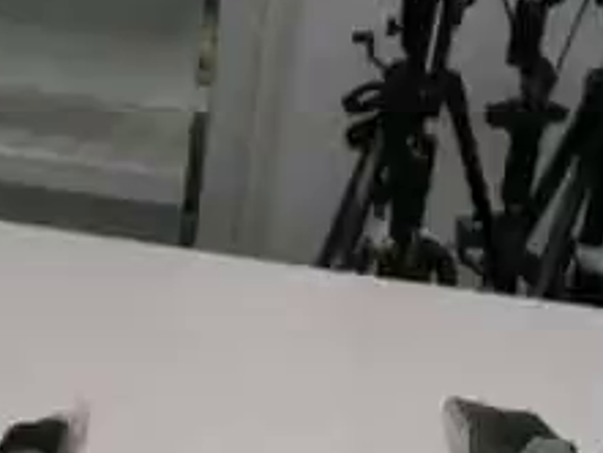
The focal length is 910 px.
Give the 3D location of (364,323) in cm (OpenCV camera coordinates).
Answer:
(3.7, 5.8, 54.8)

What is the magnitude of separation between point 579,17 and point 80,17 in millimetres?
763

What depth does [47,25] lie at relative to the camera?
140.9 cm

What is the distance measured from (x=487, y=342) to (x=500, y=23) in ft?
3.582

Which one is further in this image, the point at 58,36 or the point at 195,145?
the point at 58,36

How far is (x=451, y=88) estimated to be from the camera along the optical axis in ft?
3.794

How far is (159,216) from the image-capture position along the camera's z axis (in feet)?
4.617

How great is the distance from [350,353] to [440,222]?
1.001 m

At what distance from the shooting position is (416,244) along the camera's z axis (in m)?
1.109

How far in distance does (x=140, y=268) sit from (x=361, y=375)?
182 millimetres

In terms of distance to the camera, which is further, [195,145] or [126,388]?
[195,145]

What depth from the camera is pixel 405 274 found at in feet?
3.638

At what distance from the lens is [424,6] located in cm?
111.5

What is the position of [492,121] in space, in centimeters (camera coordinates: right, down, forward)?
(23.3, -12.9, 113.0)

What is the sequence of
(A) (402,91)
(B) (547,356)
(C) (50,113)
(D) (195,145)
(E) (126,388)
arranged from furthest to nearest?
1. (C) (50,113)
2. (A) (402,91)
3. (D) (195,145)
4. (B) (547,356)
5. (E) (126,388)

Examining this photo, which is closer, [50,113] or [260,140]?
[50,113]

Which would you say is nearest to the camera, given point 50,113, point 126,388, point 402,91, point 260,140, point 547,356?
point 126,388

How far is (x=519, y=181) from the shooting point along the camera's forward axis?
1187 mm

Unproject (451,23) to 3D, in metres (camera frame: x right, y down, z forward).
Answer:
(0.168, -0.230, 1.038)

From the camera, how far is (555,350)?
545 mm

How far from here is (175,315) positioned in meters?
0.519

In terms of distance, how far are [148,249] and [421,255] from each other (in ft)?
1.838

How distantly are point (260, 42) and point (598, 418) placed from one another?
0.988 m
